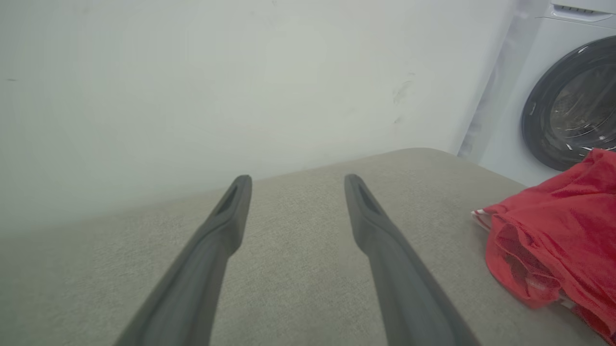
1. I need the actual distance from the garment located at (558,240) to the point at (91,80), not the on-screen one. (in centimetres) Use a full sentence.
A string stretched from the garment located at (558,240) to the point at (91,80) would measure 65.5 centimetres.
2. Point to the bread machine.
I can't tell, because I don't see any bread machine.
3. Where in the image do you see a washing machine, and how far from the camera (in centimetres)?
(568,105), 74.9 centimetres
